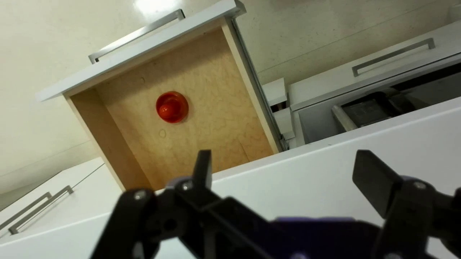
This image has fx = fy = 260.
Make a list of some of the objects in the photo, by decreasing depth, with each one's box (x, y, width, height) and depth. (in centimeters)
white drawer: [0, 158, 104, 80], 129.9 cm
white drawer: [288, 21, 173, 90], 91.7 cm
white drawer: [1, 165, 121, 77], 86.7 cm
red bowl: [156, 91, 32, 32], 60.1 cm
wooden drawer: [38, 0, 241, 190], 58.3 cm

